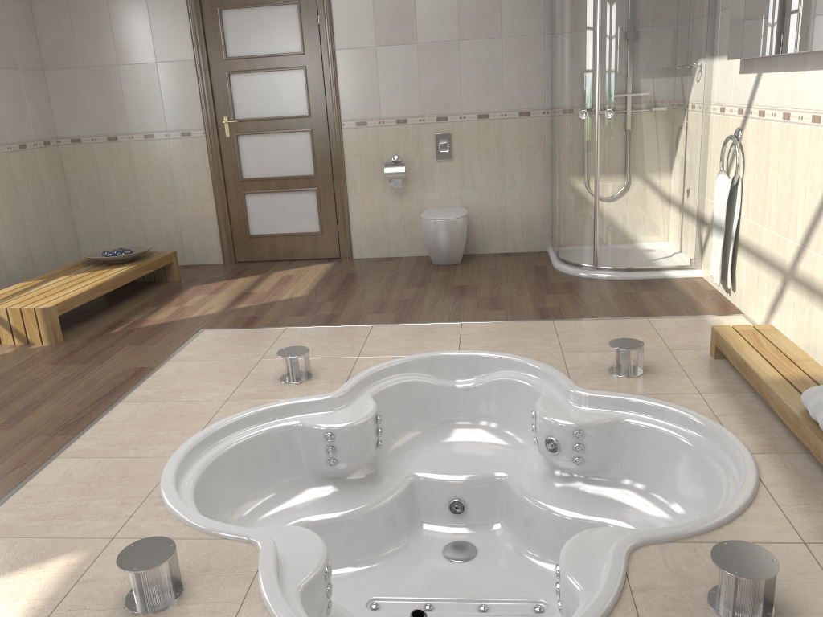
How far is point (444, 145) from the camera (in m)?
5.341
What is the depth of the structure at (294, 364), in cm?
331.4
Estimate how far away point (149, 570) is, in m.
1.824
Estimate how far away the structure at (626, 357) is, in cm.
314.5
